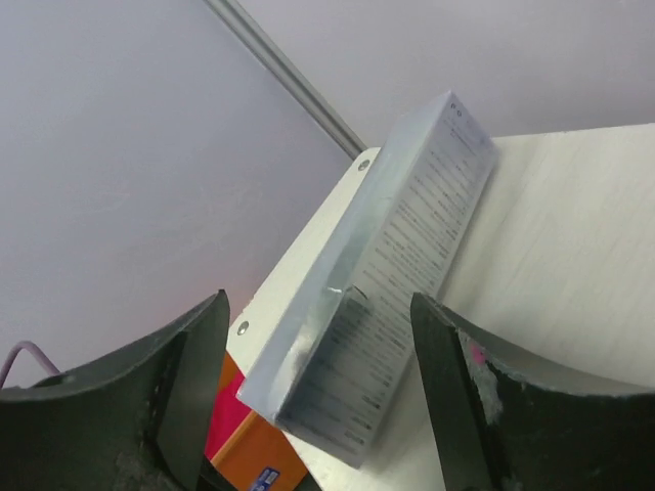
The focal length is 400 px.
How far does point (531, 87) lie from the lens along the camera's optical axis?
0.328 meters

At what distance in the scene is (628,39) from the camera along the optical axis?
242mm

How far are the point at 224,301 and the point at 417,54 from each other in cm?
35.8

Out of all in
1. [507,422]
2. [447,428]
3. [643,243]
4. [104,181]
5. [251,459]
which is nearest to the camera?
[507,422]

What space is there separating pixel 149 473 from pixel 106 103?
2.115 feet

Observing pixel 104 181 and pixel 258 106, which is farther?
pixel 258 106

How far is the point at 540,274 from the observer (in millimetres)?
156

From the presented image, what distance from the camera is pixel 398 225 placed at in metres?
0.167

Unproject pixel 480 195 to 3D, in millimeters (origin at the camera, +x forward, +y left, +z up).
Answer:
(206, -80, 26)

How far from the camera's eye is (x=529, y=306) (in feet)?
0.497

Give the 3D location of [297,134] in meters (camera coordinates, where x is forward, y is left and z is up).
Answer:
(0.715, 0.051, 0.200)

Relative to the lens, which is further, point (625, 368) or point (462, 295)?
point (462, 295)

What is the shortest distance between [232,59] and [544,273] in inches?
24.47

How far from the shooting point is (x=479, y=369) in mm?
85

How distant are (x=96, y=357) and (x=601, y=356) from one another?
2.507 feet

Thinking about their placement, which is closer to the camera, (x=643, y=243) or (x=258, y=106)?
(x=643, y=243)

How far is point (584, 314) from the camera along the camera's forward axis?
136mm

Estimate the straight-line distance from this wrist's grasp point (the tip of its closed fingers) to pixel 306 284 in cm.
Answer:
2.9

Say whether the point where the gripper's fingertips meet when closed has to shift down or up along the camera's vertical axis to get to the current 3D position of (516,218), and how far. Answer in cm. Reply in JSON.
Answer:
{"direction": "up", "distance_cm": 3.3}

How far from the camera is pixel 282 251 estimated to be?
0.769 meters

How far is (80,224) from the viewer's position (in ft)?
2.050

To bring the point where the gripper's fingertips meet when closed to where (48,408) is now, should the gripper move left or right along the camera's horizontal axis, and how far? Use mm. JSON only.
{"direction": "left", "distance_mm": 34}

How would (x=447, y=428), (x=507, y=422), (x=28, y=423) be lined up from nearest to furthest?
(x=28, y=423) < (x=507, y=422) < (x=447, y=428)

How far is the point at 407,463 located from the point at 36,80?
2.208 ft

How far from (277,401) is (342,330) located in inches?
1.34

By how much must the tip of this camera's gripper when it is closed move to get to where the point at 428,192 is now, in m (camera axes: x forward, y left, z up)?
(0.026, -0.047, 0.044)

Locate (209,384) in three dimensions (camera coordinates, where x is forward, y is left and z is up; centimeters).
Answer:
(12.1, 3.5, -4.2)
